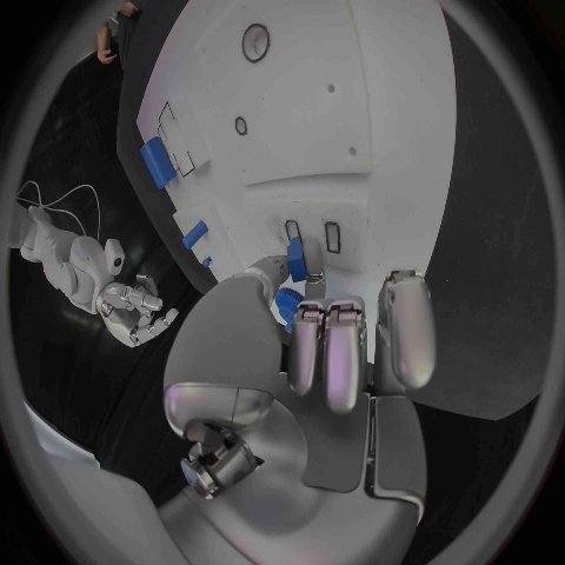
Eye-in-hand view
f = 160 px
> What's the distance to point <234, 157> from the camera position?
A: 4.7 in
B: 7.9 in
A
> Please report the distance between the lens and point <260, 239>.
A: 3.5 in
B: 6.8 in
B
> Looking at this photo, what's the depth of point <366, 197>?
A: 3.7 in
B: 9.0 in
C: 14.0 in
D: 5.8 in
A
